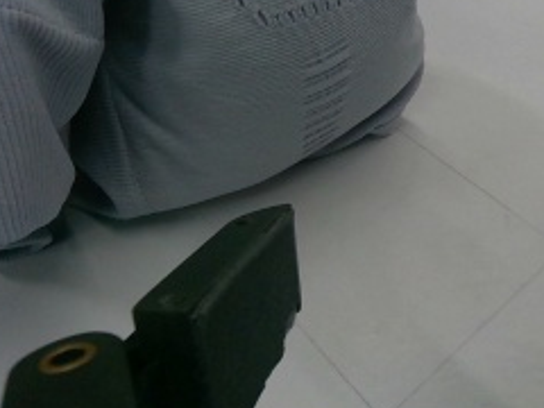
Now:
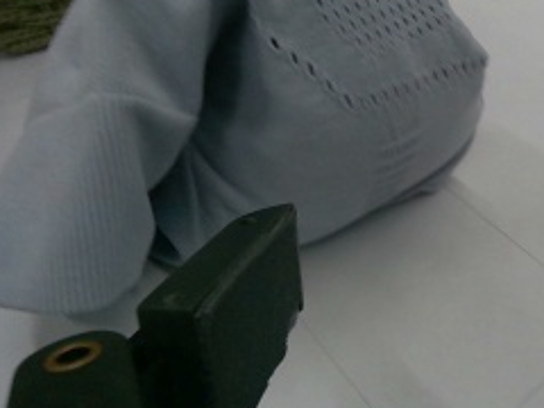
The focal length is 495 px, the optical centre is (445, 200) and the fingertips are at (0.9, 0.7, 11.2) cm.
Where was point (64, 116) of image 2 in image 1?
out of view
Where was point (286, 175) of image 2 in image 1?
[209, 107]
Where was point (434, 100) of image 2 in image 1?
[360, 19]
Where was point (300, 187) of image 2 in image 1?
[226, 120]
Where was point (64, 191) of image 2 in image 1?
out of view
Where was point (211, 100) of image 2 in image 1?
[119, 25]
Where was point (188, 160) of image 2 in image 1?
[109, 97]
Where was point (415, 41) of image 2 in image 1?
out of view
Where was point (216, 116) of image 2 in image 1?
[131, 47]
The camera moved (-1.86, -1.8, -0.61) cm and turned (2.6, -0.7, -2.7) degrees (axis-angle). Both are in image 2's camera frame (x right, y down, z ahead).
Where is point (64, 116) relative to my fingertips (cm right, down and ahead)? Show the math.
Match in image 1: out of view, so can't triangulate
Depth by eye: about 12.6 cm
Right of the camera = (x - centre x) * depth / focal length = (64 - 445) * 12.6 / 495 = -9.7 cm
Down from the camera = (y - centre y) * depth / focal length = (116 - 200) * 12.6 / 495 = -2.1 cm
From the fingertips = (right, down, depth) - fingertips = (-9.7, -2.1, 12.6) - (0.9, 0.7, 11.2) = (-10.6, -2.8, 1.4) cm
Is that point where the fingertips would close? no
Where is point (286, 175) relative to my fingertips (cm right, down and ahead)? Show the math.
Match in image 1: (209, 107)
Lens distortion: small
With the camera's turn undone = (209, 107) rotated by (-2.6, 0.7, 2.7) degrees = (222, 120)
Parallax in x = 222 - 286 = -64 px
Pixels from centre = 222 - 445 = -223 px
Depth = (focal length * move right - pixels from centre * move ahead) / parallax = (495 * (-1.86) - (-223) * (-0.61)) / (-64) = (-920.7 - 136.03) / (-64) = -1056.73 / (-64) = 16.5 cm
Right of the camera = (x - centre x) * depth / focal length = (286 - 445) * 16.5 / 495 = -5.3 cm
Down from the camera = (y - centre y) * depth / focal length = (175 - 200) * 16.5 / 495 = -0.8 cm
From the fingertips = (right, down, depth) - fingertips = (-5.3, -0.8, 16.5) - (0.9, 0.7, 11.2) = (-6.2, -1.5, 5.3) cm
Is that point where the fingertips would close? no
